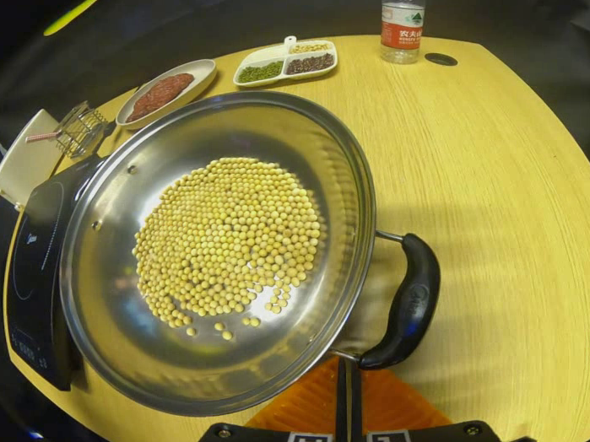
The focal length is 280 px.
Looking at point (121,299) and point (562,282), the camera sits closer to point (562,282).
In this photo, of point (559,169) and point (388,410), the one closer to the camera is point (388,410).
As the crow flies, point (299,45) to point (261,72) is 117 mm.
